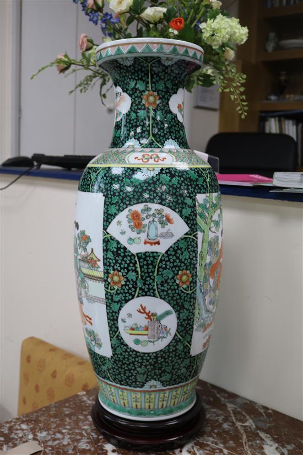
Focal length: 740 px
measured depth of the large porcelain vase at (149,239)	1.53m.
distant one of the spot at (280,164), the spot at (274,43)	The spot at (274,43).
the black office chair at (254,153) distance to camera	3.66m.
sensor-to-spot at (189,277) distance	1.57m.
range to the spot at (283,223)	1.80m.
